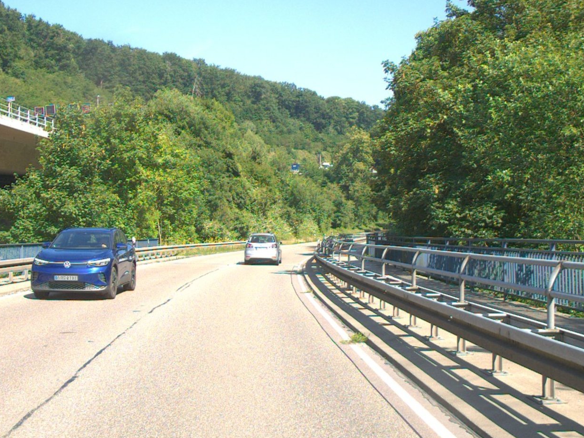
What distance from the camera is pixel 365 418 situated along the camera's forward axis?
637 cm

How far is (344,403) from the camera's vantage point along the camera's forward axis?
699 cm

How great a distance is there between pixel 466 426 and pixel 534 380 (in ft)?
5.77

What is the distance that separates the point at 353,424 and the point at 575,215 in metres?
10.8

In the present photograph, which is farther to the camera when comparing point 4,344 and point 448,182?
point 448,182

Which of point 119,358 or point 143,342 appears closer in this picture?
point 119,358

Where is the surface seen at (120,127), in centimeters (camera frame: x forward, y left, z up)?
(4160, 946, 483)

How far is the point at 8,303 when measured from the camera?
15130mm

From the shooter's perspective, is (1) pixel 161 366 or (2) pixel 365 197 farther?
(2) pixel 365 197

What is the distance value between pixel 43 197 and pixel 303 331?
2446cm

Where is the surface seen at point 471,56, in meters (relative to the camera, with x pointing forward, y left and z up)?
(26.98, -6.17, 5.33)

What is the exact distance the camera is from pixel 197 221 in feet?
251

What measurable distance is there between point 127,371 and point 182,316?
5.27 meters

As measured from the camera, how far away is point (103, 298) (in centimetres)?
1660

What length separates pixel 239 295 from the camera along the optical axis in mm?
18332

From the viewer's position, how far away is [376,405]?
6.84m

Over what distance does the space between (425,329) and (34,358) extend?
567cm

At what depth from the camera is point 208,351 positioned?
9.81 meters

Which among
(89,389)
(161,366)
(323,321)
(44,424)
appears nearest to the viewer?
(44,424)

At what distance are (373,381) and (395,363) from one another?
110 cm

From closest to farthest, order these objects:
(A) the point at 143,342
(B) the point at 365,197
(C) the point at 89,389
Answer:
1. (C) the point at 89,389
2. (A) the point at 143,342
3. (B) the point at 365,197

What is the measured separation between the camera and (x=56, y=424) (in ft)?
19.6

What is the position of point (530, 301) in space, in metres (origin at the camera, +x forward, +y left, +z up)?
(15.09, -4.60, -1.51)
